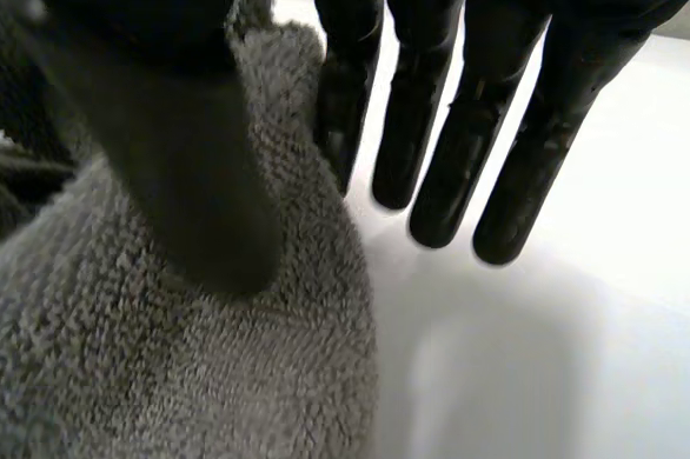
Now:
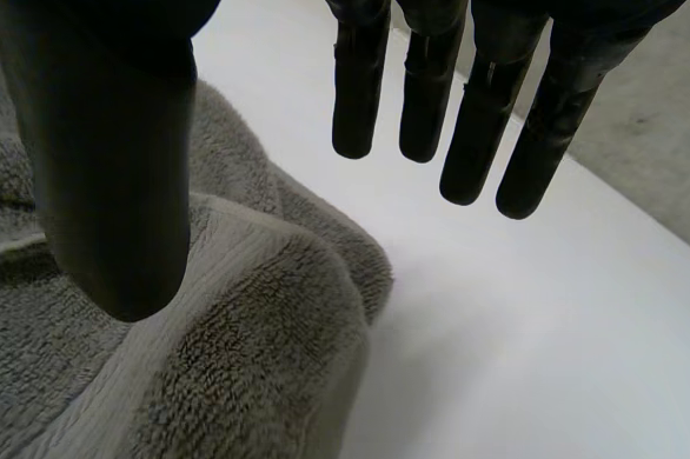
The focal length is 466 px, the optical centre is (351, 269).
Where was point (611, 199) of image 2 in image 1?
out of view
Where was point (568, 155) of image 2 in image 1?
out of view
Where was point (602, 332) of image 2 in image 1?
out of view
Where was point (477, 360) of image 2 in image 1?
out of view
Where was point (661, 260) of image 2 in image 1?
out of view
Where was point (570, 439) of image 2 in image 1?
out of view
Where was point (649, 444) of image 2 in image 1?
out of view
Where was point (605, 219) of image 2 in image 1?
out of view
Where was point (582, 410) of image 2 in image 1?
out of view
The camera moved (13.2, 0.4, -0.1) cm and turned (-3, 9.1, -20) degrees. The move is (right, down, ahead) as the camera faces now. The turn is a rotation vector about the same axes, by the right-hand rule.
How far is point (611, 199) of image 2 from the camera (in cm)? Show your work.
Match in image 1: out of view, so can't triangulate
Estimated depth ≈ 54.5 cm
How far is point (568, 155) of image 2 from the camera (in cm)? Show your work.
Match in image 1: out of view, so can't triangulate
Estimated depth ≈ 58.0 cm
